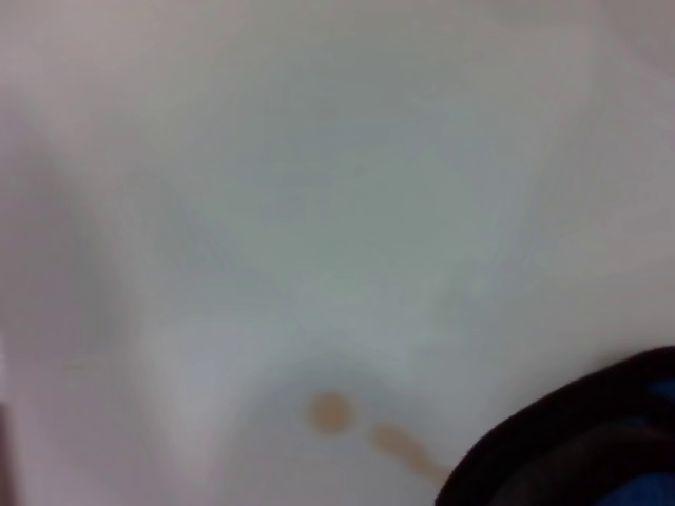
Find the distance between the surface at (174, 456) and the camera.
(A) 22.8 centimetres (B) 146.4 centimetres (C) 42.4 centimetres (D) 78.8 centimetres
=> A
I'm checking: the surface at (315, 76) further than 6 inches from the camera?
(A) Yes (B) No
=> A
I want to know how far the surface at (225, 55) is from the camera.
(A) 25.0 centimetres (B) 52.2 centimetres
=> A
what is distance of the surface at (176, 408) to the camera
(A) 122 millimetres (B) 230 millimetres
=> B
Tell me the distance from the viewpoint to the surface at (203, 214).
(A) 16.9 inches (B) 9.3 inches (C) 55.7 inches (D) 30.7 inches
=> B
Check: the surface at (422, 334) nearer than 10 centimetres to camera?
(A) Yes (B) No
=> B
